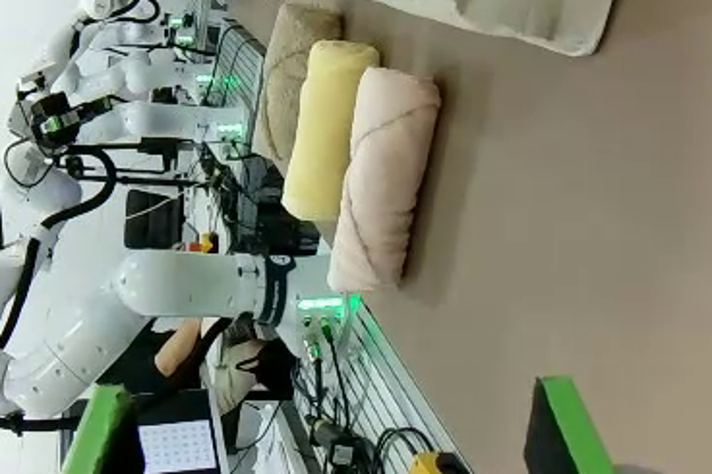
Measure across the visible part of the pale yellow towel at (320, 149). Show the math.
Actual size ≈ 21.4 cm
Edges: (302, 219), (348, 43)
Apparent size = √((348 − 302)² + (219 − 43)²) = 182 px
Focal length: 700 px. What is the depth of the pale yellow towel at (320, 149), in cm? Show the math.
Distance = focal length × actual size ÷ apparent size = 700 × 21.4 ÷ 182 = 82.3 cm
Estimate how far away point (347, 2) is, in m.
0.904
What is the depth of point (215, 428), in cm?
150.1
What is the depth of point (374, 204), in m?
0.636
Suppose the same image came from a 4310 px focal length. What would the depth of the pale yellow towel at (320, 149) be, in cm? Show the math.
Distance = focal length × actual size ÷ apparent size = 4310 × 21.4 ÷ 182 = 506.8 cm
